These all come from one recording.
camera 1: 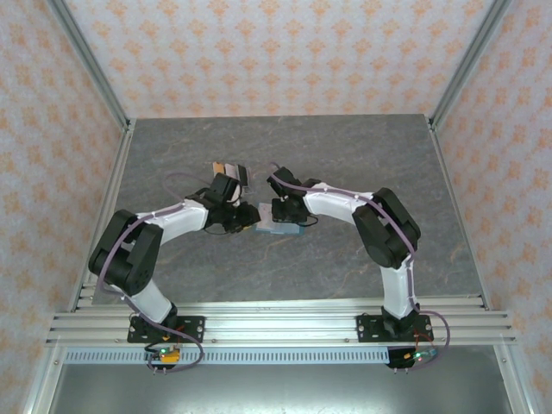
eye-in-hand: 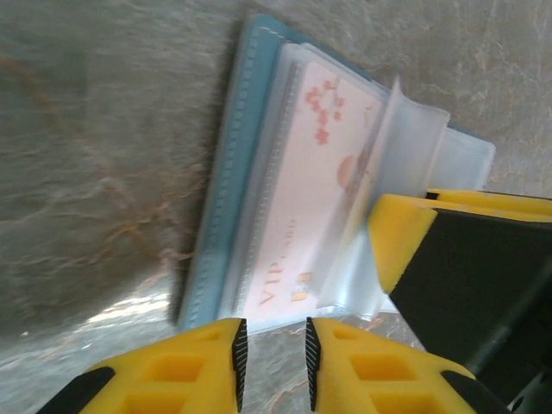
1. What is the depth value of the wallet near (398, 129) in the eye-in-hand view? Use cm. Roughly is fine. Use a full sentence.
Looking through the camera, the wallet near (398, 129) in the eye-in-hand view is about 14 centimetres away.
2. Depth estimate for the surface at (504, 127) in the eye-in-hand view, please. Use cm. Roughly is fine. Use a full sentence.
Relative to the camera, the surface at (504, 127) in the eye-in-hand view sits at a depth of 22 centimetres.
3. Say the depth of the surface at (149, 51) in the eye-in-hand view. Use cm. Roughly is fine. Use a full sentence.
The estimated depth of the surface at (149, 51) in the eye-in-hand view from the camera is 9 centimetres.
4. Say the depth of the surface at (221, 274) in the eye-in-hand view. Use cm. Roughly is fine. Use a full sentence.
The surface at (221, 274) in the eye-in-hand view lies at roughly 11 centimetres from the camera.
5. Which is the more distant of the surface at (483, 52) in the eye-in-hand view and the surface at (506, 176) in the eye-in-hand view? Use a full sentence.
Seen from the camera, of the surface at (483, 52) in the eye-in-hand view and the surface at (506, 176) in the eye-in-hand view the further one is the surface at (506, 176) in the eye-in-hand view.
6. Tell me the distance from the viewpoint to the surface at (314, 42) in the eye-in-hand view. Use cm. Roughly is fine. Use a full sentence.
The distance from the camera to the surface at (314, 42) in the eye-in-hand view is 12 centimetres.
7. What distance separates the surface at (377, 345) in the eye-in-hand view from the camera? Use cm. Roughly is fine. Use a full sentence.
The distance between the camera and the surface at (377, 345) in the eye-in-hand view comes out to 7 centimetres.
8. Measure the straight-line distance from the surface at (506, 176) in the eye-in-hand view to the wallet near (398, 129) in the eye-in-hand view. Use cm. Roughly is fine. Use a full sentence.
From the surface at (506, 176) in the eye-in-hand view to the wallet near (398, 129) in the eye-in-hand view it is 15 centimetres.
